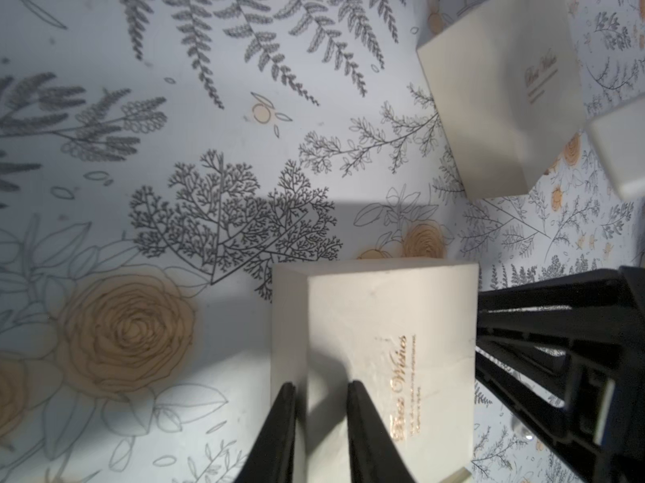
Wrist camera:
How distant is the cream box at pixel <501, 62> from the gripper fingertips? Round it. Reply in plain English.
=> Measured at the fingertips, my distance to the cream box at pixel <501, 62> is 16 cm.
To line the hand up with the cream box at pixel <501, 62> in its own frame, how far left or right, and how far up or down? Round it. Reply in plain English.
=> The sideways and vertical offset from the gripper's axis to the cream box at pixel <501, 62> is 9 cm right and 10 cm up.
